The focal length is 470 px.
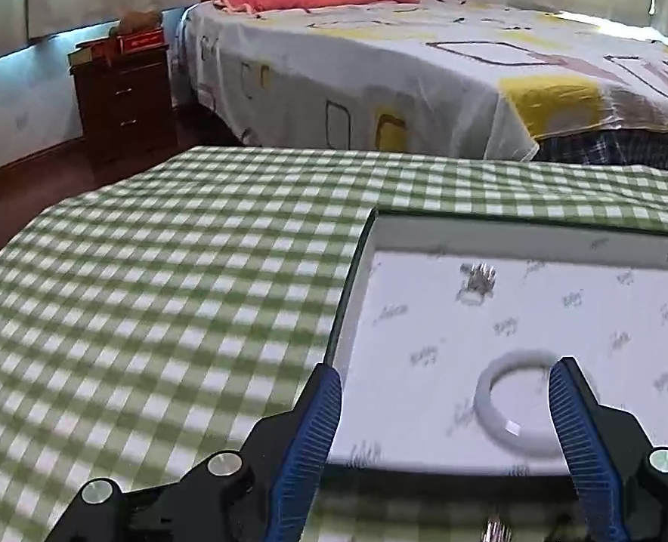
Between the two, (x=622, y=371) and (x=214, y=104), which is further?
(x=214, y=104)

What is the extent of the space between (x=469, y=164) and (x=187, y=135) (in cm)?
189.8

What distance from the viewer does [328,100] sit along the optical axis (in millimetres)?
905

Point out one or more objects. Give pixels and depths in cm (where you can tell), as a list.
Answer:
- white bangle (520,407)
- dark nightstand (127,107): 185.3 cm
- shallow white-lined tray (554,235): 32.0 cm
- bed (478,77): 57.2 cm
- checked table (138,318): 31.3 cm

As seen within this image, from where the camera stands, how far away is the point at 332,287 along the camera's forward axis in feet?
1.071

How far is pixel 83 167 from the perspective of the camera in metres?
1.949

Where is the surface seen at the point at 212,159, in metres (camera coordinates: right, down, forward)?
(-0.166, -0.144, 0.592)

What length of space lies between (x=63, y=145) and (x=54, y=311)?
88.03 inches

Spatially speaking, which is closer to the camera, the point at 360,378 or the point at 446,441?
the point at 446,441

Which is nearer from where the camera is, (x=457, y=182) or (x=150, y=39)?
(x=457, y=182)

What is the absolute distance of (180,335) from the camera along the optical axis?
0.297m

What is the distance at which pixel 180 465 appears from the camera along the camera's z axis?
0.217m

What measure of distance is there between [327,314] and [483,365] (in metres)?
0.106

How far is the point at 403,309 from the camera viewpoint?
0.988 ft

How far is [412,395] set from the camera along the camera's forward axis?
0.799 ft

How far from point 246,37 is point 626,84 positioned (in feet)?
3.571

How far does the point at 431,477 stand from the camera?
17.2 cm

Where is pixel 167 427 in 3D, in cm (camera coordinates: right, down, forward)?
(-9.7, 8.5, 23.8)
